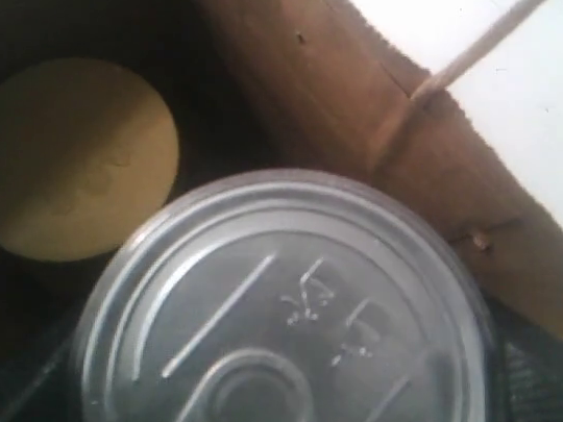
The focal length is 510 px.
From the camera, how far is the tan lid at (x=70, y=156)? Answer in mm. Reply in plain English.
It's 208mm away.
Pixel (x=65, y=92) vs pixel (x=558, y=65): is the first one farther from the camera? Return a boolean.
false
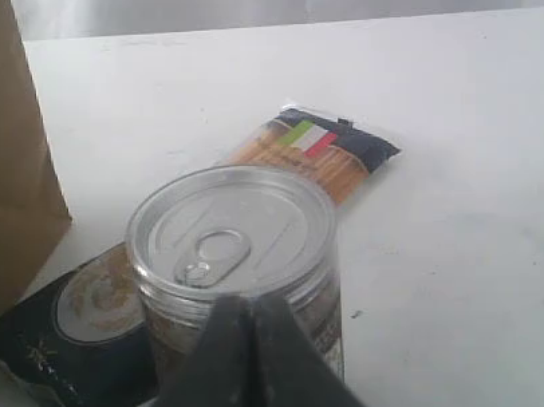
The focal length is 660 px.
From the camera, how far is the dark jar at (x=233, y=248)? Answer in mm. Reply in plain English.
It's 230mm away.
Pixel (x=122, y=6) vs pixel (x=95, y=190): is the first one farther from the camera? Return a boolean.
true
